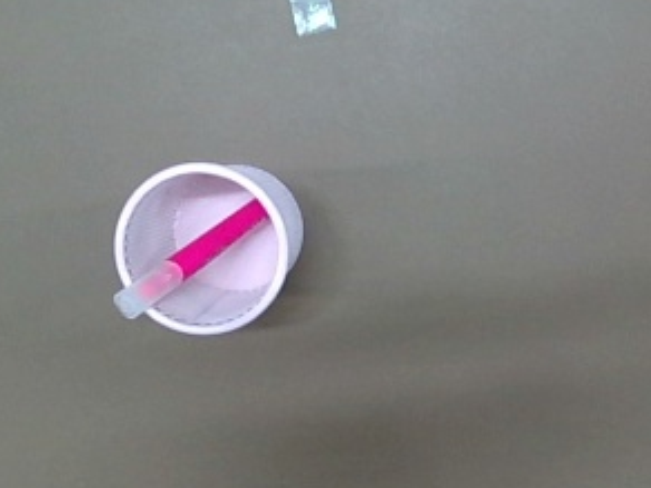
Report the point-to-point distance between the point at <266, 259> and the pink cup located at <206, 250>. I need it in inches. -> Around 2.6 inches
At what distance from the camera does the point at <611, 132> appear (inches)? -> Around 20.5 inches
What's the z-distance of the point at <533, 449> from the camera (inches)? -> Around 21.8 inches
